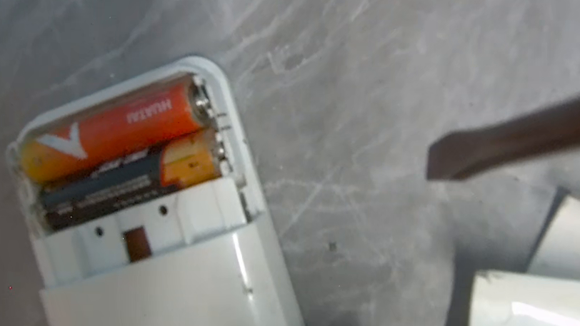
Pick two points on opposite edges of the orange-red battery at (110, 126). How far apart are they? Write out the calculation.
True span ≈ 1.1 cm
Edge pixels: (103, 106), (121, 155)
Span in pixels = sqrt((121 - 103)^2 + (155 - 106)^2) = 52 px
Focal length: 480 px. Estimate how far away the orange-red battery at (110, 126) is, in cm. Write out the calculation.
Depth = focal length * true span / span in pixels = 480 * 1.1 / 52 = 10.2 cm
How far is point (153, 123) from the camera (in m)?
0.102
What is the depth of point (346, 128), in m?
0.107
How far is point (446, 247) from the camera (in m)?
0.105
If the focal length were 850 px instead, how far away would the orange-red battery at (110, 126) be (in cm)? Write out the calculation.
Depth = focal length * true span / span in pixels = 850 * 1.1 / 52 = 18.0 cm
